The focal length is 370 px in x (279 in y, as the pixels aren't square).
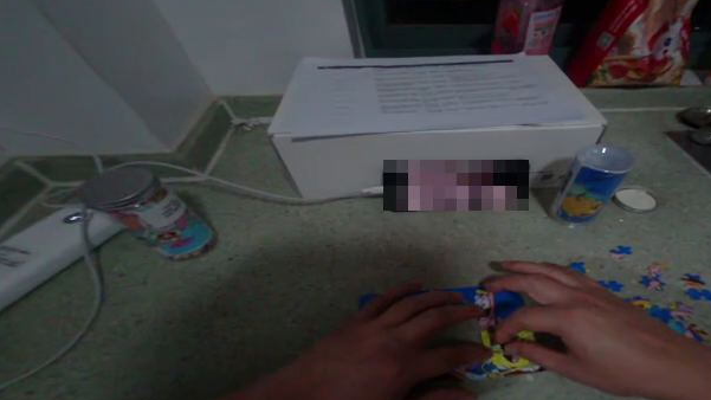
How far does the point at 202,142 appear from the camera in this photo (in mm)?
568

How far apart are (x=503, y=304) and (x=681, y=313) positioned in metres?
0.167

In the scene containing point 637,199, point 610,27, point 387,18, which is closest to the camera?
point 637,199

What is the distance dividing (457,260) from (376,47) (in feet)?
1.635

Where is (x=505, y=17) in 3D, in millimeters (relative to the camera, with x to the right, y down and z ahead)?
(204, -333, 477)

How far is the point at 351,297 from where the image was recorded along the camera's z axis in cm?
35.9

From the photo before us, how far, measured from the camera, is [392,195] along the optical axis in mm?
429

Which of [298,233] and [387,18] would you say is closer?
[298,233]

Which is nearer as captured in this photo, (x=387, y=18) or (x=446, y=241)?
(x=446, y=241)

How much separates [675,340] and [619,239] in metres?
0.187

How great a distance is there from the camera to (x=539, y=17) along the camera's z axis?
46.0cm

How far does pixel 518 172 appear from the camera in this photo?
0.399 meters

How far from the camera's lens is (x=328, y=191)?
17.57 inches

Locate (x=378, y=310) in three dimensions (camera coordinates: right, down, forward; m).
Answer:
(0.018, 0.112, 0.284)

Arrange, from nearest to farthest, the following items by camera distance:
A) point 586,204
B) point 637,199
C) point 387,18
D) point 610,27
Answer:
1. point 586,204
2. point 637,199
3. point 610,27
4. point 387,18

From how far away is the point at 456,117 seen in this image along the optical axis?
0.372 m

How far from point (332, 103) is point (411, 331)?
0.317 m

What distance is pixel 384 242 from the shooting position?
406 mm

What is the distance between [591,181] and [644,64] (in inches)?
13.54

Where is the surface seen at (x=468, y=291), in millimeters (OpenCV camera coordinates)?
(108, 118, 338)

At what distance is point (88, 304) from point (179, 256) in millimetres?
84

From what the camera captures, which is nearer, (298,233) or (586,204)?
(586,204)

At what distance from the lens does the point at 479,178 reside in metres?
0.407
